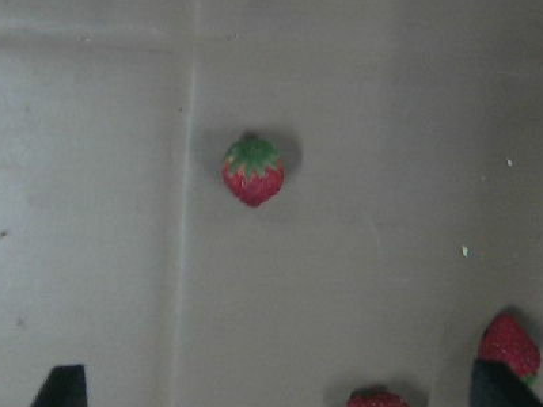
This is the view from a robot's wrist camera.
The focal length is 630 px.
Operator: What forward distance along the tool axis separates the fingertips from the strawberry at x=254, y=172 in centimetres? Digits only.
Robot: 15.8
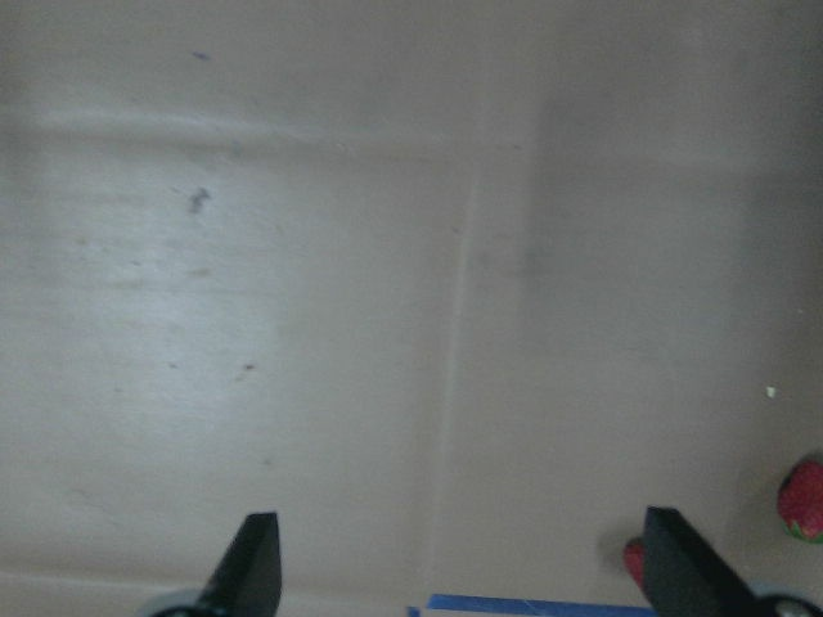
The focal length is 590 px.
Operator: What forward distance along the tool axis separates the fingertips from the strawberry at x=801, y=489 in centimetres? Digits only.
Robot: 12.5
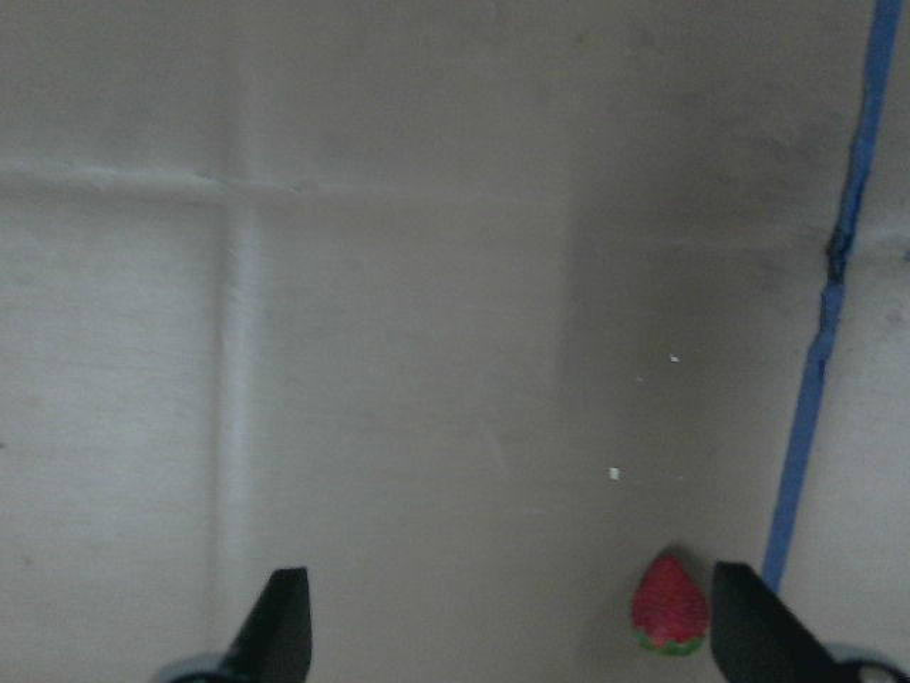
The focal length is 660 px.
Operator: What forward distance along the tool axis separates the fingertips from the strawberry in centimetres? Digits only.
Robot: 10.2
